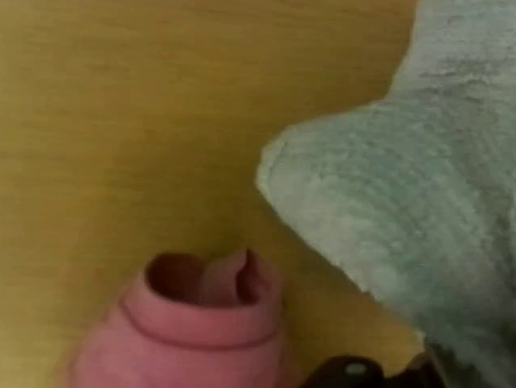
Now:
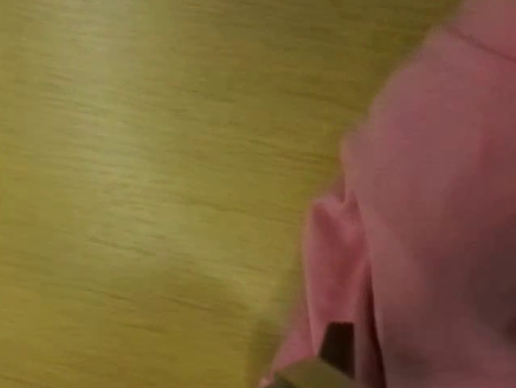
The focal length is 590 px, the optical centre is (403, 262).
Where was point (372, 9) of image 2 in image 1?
[93, 248]
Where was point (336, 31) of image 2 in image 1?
[63, 267]
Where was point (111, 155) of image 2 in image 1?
out of view
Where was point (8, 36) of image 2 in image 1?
out of view
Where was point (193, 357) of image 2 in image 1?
out of view
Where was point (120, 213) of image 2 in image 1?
out of view
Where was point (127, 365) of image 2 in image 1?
out of view
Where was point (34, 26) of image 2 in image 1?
out of view
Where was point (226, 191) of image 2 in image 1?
out of view
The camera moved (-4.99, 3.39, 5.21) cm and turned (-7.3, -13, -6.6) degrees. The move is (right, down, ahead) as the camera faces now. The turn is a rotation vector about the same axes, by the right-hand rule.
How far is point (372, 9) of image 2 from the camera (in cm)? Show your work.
Match in image 1: (93, 248)
Lens distortion: small
Without the rotation = (93, 248) rotated by (7.3, 13, 6.6) degrees = (252, 151)
Parallax in y = 151 - 9 = 142 px
Pixels from centre = 151 - 262 = -111 px
Depth = (focal length * move down - pixels from centre * move ahead) / parallax = (590 * 3.39 - (-111) * 5.21) / 142 = (2000.1 - (-578.31)) / 142 = 2578.41 / 142 = 18.2 cm
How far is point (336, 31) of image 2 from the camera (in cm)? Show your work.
Match in image 1: (63, 267)
Lens distortion: small
Without the rotation = (63, 267) rotated by (7.3, 13, 6.6) degrees = (226, 166)
Parallax in y = 166 - 31 = 135 px
Pixels from centre = 166 - 262 = -96 px
Depth = (focal length * move down - pixels from centre * move ahead) / parallax = (590 * 3.39 - (-96) * 5.21) / 135 = (2000.1 - (-500.16)) / 135 = 2500.26 / 135 = 18.5 cm
